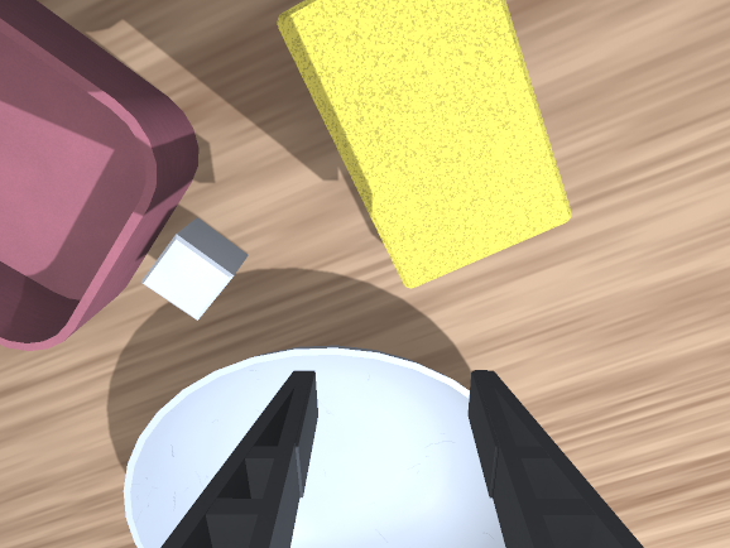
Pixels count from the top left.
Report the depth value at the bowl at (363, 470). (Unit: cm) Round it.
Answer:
26
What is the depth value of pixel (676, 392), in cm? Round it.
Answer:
24
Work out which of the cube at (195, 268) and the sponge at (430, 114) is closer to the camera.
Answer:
sponge
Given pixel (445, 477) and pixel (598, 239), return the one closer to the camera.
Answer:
pixel (598, 239)
